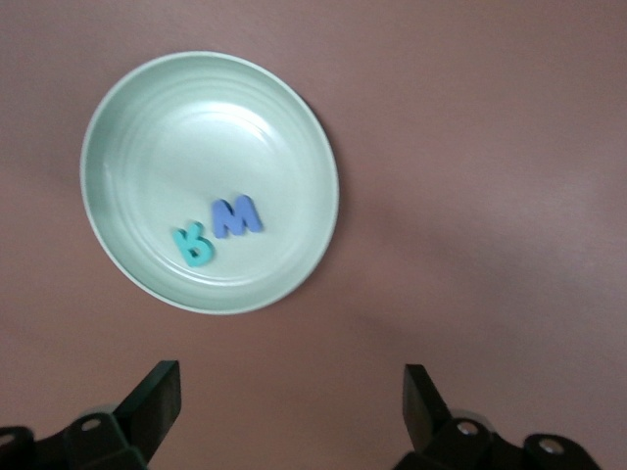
1. Which way must the blue letter at (240, 217) move, left or right in the image, to line up with the gripper?
right
2. is the pale green plate at (199, 127) sitting to the right of the fingers?
Nope.
3. To get the blue letter at (240, 217) onto the pale green plate at (199, 127), is the required image direction down or up?
up
